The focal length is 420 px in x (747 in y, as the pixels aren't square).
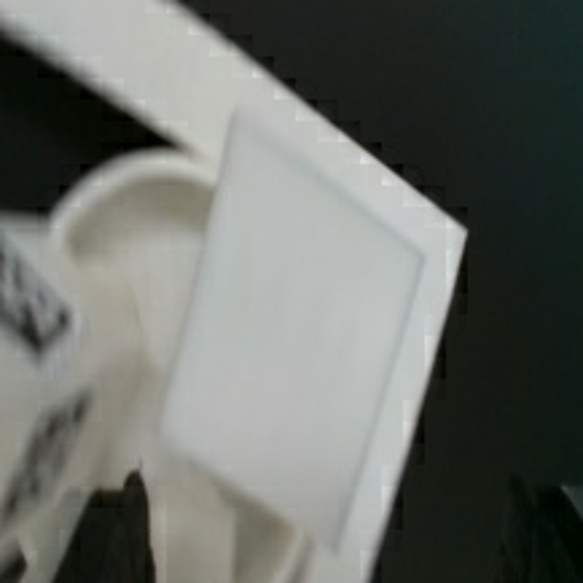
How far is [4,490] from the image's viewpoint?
86 mm

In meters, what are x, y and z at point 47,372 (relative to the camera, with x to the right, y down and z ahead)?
(-0.051, 0.009, 0.089)

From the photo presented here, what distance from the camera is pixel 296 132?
128 millimetres

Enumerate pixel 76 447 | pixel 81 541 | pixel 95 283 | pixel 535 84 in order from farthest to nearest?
pixel 535 84 > pixel 95 283 > pixel 76 447 > pixel 81 541

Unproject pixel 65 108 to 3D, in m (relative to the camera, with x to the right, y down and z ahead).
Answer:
(-0.078, -0.035, 0.148)

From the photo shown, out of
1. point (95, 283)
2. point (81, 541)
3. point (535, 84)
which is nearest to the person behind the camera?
point (81, 541)

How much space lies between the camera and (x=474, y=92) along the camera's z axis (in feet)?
0.538

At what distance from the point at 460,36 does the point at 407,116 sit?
0.026 metres

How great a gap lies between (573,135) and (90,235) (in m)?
0.185

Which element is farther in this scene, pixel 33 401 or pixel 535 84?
pixel 535 84

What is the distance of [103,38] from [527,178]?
6.20 inches

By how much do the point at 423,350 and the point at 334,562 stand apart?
0.052 metres

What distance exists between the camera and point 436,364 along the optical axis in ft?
0.578

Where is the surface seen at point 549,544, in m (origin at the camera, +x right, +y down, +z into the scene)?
(0.043, 0.024, 0.070)

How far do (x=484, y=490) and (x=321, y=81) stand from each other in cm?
12.3

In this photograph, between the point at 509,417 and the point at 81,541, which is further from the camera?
the point at 509,417

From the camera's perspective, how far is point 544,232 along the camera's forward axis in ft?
0.573

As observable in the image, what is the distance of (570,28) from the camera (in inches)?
6.50

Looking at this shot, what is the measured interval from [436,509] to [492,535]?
29 mm

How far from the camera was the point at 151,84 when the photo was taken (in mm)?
122

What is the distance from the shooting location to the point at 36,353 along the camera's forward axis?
0.089 meters

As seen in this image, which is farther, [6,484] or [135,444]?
[135,444]

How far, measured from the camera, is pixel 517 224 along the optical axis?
17.3cm
